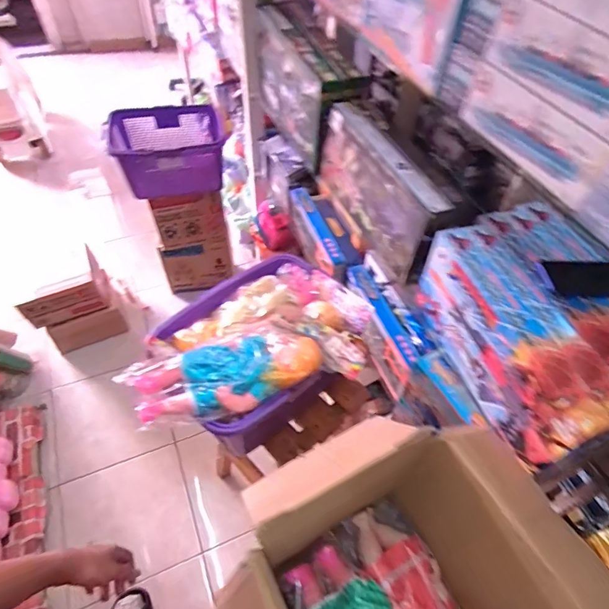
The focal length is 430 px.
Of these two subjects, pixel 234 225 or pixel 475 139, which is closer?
pixel 475 139

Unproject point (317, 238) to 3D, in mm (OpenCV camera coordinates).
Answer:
(40, -193, 1250)

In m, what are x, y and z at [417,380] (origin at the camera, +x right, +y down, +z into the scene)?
(0.233, 0.155, 0.865)

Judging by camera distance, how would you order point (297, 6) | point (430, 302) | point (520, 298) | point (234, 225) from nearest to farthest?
point (520, 298), point (430, 302), point (297, 6), point (234, 225)

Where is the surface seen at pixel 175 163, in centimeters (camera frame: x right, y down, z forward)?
(-43.2, -47.4, 145.7)

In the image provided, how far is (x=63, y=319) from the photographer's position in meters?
1.673

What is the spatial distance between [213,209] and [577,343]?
4.535 ft

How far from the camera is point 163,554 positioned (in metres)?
1.399

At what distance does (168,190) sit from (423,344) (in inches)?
42.97

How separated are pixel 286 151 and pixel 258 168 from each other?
227 millimetres

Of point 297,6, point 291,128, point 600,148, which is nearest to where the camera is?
point 600,148

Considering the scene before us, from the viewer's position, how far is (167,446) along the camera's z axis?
153.5 cm

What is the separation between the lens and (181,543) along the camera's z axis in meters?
1.420

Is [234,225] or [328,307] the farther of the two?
[234,225]

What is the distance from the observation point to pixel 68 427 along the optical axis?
5.081 ft

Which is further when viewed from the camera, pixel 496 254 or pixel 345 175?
pixel 345 175

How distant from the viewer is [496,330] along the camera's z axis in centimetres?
67.4

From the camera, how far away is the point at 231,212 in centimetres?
216.6

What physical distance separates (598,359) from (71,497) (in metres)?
1.572

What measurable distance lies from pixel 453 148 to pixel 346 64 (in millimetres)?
352

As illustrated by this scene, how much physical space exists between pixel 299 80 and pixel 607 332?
93.3 centimetres

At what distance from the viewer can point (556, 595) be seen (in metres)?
0.597

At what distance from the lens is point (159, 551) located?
140.3cm
